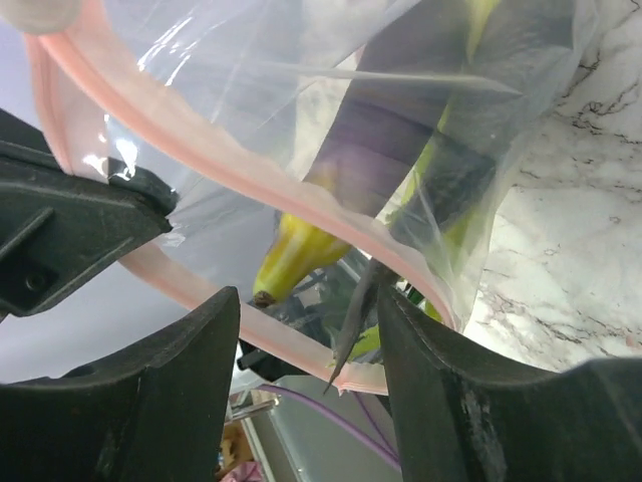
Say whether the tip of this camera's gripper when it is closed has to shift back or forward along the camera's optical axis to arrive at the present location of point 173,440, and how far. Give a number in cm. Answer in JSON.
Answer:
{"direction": "back", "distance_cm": 6.7}

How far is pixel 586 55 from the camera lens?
0.700 ft

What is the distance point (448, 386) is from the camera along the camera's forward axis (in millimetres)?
66

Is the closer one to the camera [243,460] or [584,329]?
[584,329]

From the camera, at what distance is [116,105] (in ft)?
0.28

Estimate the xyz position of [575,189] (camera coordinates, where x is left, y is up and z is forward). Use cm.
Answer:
(-14.8, 3.2, 23.0)

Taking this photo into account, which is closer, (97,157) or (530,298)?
(97,157)

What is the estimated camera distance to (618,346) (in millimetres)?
221

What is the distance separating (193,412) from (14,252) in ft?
0.31

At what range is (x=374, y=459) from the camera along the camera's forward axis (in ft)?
1.66

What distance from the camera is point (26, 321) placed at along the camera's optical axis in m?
0.56

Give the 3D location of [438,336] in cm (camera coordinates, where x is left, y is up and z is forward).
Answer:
(-2.7, -2.2, 9.3)

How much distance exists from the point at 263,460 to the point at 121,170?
2206mm

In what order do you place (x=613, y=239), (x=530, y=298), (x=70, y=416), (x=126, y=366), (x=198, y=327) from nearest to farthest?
(x=70, y=416) → (x=126, y=366) → (x=198, y=327) → (x=613, y=239) → (x=530, y=298)

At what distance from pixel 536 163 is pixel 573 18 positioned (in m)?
0.08

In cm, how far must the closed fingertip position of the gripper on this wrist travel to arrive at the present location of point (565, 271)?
18.3

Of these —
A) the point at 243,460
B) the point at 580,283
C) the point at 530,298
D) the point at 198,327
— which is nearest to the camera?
the point at 198,327

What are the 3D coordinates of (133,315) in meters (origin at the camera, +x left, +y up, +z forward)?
(0.319, -0.122, 0.657)

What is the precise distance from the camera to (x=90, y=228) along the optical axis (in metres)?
0.12

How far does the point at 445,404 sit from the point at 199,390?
0.06 meters

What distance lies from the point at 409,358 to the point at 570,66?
0.693 ft

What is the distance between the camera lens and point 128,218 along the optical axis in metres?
0.11

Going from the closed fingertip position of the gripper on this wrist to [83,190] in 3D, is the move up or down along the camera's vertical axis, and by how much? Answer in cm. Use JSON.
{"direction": "up", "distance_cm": 3.5}

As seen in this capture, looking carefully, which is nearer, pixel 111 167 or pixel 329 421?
pixel 111 167

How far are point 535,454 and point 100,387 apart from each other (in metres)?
0.06

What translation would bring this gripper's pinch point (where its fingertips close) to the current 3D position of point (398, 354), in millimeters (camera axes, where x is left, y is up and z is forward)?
(-27, -11, -41)

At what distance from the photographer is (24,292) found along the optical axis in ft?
0.47
